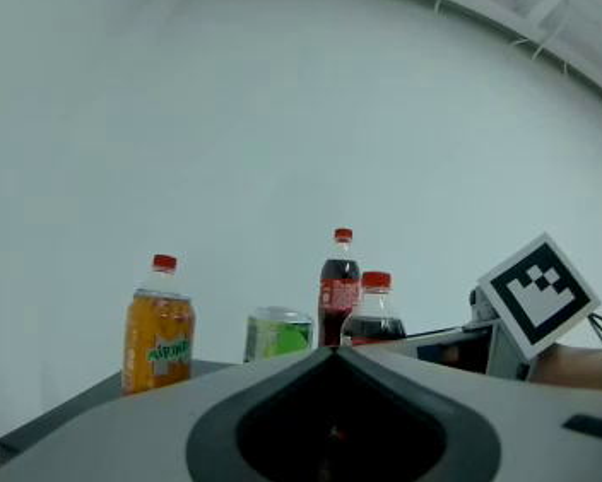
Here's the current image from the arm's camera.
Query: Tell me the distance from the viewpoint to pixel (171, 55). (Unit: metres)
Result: 0.810 metres.
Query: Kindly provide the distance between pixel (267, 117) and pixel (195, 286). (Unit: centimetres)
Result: 57.2 centimetres.
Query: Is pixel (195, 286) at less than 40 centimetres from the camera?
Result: No.
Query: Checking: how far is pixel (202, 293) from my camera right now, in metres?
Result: 0.686 metres.
